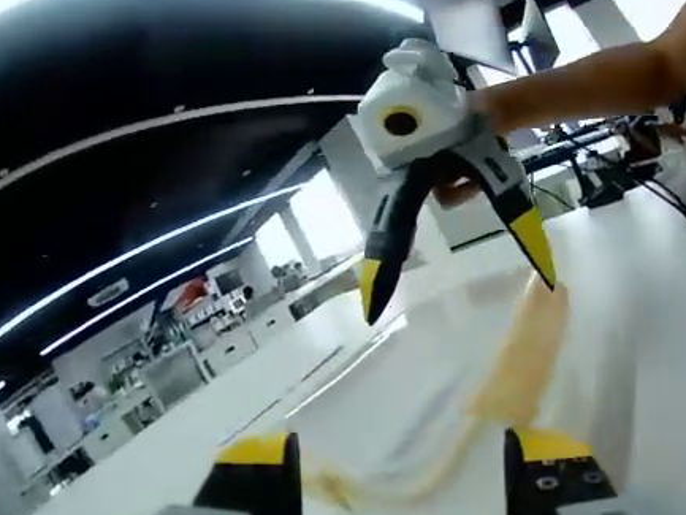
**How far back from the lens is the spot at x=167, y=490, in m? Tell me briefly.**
The spot at x=167, y=490 lies at roughly 0.35 meters from the camera.

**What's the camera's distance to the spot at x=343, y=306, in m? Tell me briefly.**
The spot at x=343, y=306 appears at a camera distance of 1.06 meters.

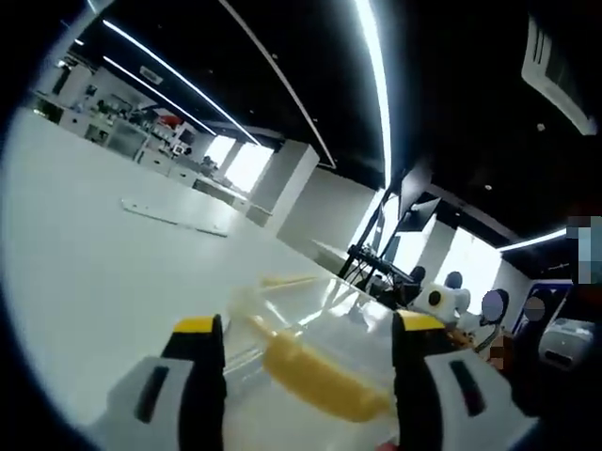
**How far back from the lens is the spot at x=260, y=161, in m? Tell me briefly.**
The spot at x=260, y=161 lies at roughly 5.84 meters from the camera.

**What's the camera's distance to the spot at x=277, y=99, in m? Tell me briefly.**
The spot at x=277, y=99 appears at a camera distance of 3.32 meters.

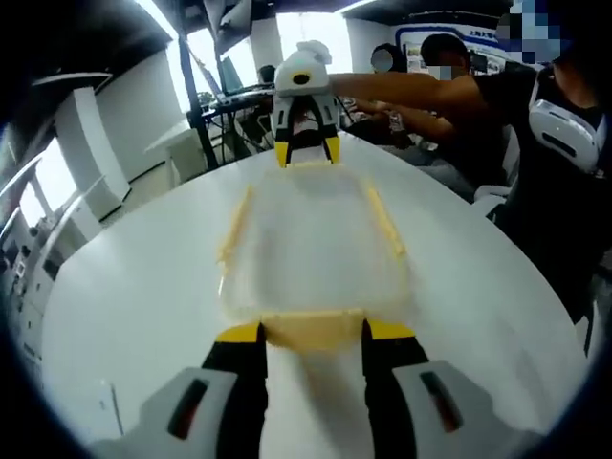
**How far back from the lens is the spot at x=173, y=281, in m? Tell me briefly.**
The spot at x=173, y=281 lies at roughly 0.22 meters from the camera.

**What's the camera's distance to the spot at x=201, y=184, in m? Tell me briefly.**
The spot at x=201, y=184 appears at a camera distance of 0.41 meters.

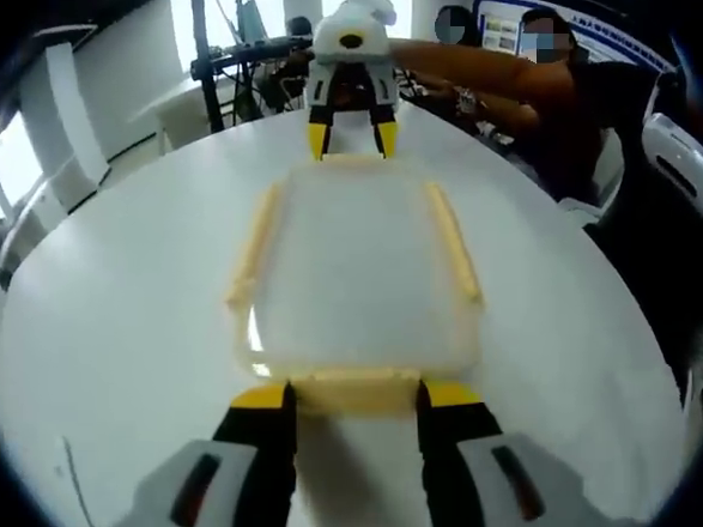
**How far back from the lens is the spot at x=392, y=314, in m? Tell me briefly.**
The spot at x=392, y=314 lies at roughly 0.15 meters from the camera.

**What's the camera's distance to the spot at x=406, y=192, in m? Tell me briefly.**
The spot at x=406, y=192 appears at a camera distance of 0.22 meters.

